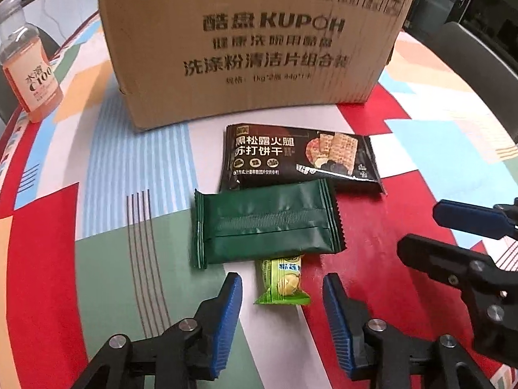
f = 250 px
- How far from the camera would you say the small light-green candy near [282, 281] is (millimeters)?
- 133 millimeters.
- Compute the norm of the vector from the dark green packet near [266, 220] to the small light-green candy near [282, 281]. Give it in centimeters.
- 3.6 centimeters.
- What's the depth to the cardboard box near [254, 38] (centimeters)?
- 13.6 centimeters.
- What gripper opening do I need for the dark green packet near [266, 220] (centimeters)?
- 4.5 centimeters.
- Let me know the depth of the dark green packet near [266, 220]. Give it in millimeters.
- 142 millimeters.
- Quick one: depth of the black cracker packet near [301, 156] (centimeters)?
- 16.9 centimeters.
